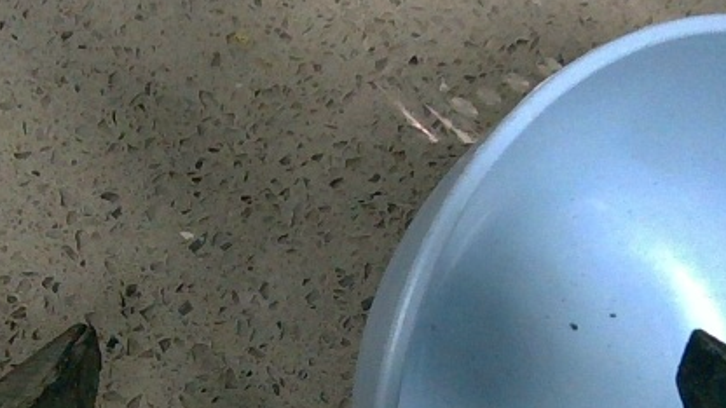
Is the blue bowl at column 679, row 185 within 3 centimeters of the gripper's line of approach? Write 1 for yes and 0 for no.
0
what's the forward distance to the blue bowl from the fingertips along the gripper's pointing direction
The blue bowl: 5.8 centimeters.
